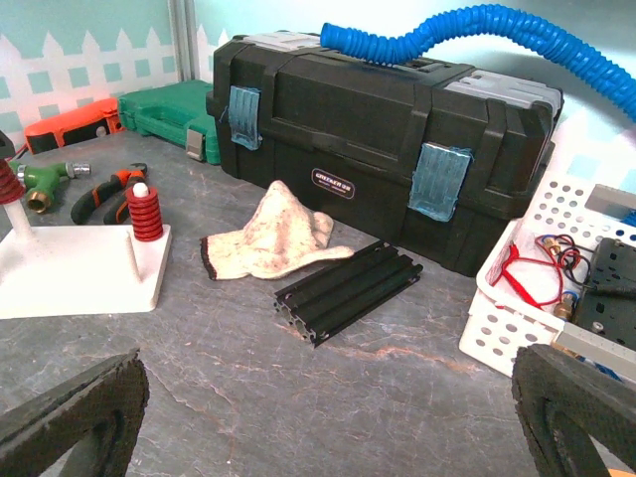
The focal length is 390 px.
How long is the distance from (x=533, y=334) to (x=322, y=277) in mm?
178

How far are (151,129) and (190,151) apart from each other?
101 millimetres

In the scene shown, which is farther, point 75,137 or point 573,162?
point 75,137

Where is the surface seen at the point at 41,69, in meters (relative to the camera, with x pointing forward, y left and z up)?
(0.578, 0.415, 0.254)

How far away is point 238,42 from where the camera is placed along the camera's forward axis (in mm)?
473

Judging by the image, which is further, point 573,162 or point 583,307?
point 573,162

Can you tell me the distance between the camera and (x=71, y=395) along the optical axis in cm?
7.2

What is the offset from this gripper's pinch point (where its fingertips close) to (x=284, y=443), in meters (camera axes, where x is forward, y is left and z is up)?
(0.164, 0.022, -0.107)

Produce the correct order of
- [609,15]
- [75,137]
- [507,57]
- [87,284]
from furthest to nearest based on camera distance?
[75,137], [507,57], [609,15], [87,284]

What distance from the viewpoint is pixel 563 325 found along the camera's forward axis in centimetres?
25.7

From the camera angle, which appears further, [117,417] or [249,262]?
[249,262]

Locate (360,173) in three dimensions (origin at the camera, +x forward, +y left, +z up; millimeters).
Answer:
(423, -49, 69)

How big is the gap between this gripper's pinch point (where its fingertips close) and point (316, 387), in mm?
217

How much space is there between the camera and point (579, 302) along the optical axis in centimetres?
35.7

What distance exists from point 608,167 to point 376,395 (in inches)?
16.13

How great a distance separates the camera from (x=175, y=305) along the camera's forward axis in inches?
13.76

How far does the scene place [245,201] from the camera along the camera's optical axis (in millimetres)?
506

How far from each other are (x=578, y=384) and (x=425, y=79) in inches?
14.56

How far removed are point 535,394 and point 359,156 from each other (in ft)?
1.122

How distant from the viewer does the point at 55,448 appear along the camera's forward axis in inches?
2.65

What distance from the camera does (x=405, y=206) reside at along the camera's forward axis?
409mm

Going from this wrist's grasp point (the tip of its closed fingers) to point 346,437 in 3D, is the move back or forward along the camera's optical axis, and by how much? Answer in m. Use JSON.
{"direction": "forward", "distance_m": 0.170}

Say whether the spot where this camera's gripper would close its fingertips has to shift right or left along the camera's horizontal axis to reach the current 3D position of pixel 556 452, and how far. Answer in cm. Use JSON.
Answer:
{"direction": "right", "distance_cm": 5.0}

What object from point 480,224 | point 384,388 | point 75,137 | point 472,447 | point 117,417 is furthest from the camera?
point 75,137

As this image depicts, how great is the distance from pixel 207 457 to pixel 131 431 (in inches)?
7.33

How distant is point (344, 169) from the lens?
43.3 centimetres

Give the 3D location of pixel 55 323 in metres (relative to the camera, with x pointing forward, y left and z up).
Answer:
(0.321, 0.219, -0.073)
